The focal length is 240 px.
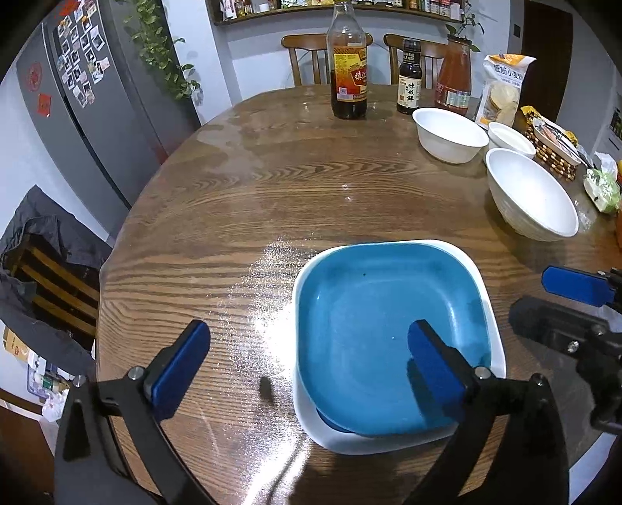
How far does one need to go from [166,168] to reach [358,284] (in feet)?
1.28

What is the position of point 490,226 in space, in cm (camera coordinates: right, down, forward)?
(20.1, -3.1, 21.2)

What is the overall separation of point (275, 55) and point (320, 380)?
148.2cm

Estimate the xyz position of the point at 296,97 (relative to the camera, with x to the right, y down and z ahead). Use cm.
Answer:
(-3.7, -36.7, 47.1)

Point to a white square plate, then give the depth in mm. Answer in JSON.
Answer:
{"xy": [496, 330], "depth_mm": 126}

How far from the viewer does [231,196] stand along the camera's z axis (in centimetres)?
27.5

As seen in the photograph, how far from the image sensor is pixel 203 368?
0.16 meters

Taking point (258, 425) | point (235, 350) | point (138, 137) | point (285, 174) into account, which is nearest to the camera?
point (258, 425)

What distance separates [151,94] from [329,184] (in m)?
1.12

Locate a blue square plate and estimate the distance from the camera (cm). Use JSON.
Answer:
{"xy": [381, 334], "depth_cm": 15.2}

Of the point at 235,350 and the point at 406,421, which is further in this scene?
the point at 235,350

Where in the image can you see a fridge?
[89,117]

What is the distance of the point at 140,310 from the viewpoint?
0.20 meters

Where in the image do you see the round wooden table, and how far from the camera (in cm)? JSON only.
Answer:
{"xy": [272, 187], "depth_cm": 27.5}

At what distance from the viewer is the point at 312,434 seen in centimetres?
11.1

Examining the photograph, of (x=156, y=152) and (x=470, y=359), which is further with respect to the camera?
(x=156, y=152)

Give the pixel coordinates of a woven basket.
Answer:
(549,154)

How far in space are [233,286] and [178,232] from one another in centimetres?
11.4

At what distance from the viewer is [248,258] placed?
0.22 m

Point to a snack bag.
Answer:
(504, 89)

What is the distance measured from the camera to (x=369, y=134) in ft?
1.09

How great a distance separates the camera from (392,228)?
22.2 centimetres

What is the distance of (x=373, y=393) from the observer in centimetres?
12.9
